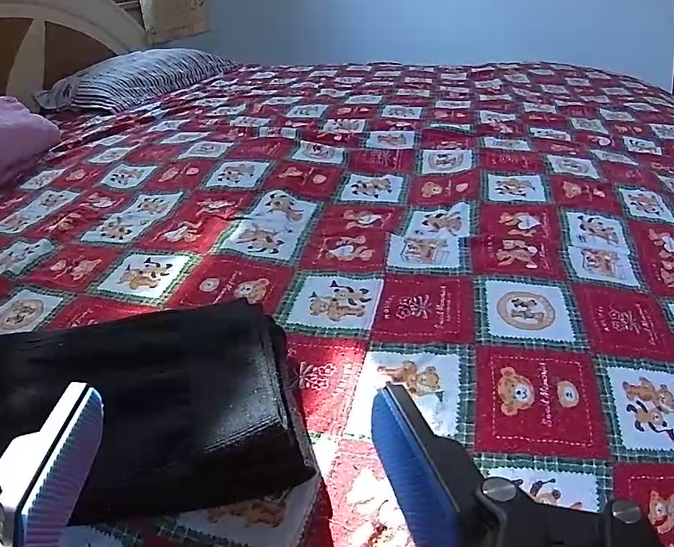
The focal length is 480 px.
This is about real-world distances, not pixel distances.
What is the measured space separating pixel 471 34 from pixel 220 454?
2336mm

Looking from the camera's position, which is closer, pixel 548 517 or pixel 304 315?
pixel 548 517

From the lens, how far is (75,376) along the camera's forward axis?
29.0 cm

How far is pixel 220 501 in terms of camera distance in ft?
0.818

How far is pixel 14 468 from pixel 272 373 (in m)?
0.224

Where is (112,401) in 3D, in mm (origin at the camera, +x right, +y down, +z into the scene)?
(-144, 86, 283)

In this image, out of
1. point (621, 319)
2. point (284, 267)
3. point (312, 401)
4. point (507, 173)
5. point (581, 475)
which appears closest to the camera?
point (581, 475)

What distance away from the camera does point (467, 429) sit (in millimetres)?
292

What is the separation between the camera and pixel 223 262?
1.525ft

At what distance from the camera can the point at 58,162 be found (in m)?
0.790

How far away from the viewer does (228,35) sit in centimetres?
228.1

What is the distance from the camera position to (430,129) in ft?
2.588

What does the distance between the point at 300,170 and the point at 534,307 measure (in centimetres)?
39.1

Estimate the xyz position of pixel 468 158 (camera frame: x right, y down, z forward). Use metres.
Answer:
(0.197, -0.164, 0.669)

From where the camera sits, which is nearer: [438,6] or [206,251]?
[206,251]

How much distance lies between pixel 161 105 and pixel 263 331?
980 mm

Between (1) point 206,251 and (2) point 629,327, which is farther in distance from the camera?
(1) point 206,251

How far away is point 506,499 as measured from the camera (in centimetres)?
7.7

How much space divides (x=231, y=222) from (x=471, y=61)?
6.710 feet

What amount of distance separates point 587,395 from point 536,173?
391 mm

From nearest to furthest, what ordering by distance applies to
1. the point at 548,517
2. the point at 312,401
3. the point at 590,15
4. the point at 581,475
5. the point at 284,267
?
the point at 548,517 < the point at 581,475 < the point at 312,401 < the point at 284,267 < the point at 590,15

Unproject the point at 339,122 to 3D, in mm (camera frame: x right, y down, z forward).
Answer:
(11, -278, 862)

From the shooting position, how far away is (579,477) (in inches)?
9.83
